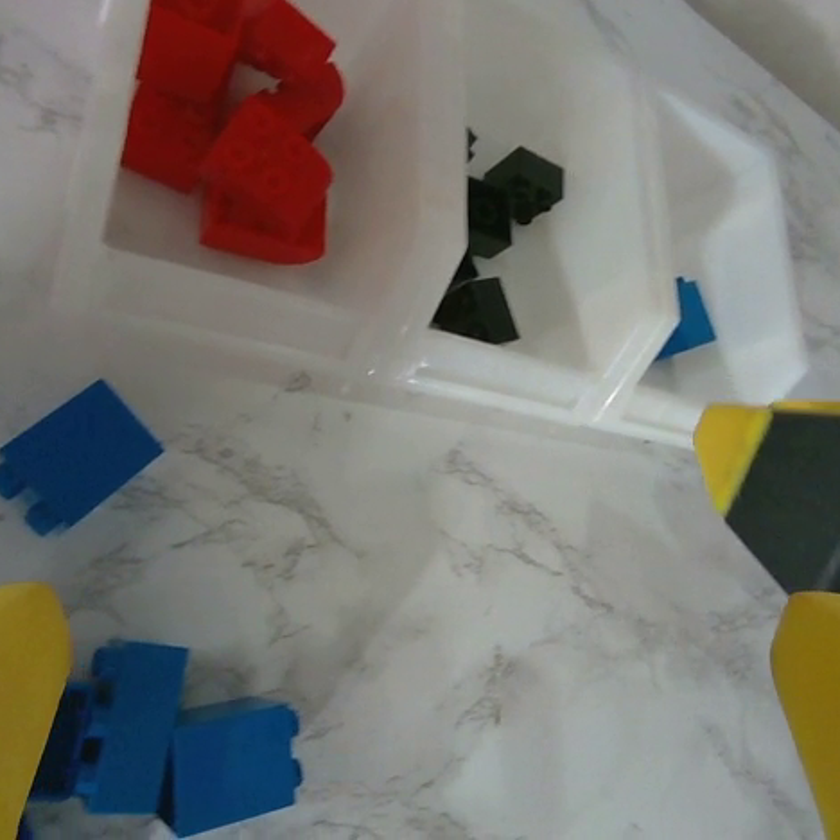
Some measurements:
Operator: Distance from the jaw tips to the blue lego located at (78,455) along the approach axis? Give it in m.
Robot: The blue lego located at (78,455): 0.113 meters.
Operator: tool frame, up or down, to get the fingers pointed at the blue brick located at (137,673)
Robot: It's down.
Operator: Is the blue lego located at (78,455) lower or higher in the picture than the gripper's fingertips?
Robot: The blue lego located at (78,455) is higher in the picture.
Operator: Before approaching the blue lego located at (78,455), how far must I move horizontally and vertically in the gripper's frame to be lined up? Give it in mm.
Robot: It's 108 millimeters to the left and 49 millimeters down.
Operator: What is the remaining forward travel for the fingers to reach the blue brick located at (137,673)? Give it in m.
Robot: Roughly 0.076 meters.
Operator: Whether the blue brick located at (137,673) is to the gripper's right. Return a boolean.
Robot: false
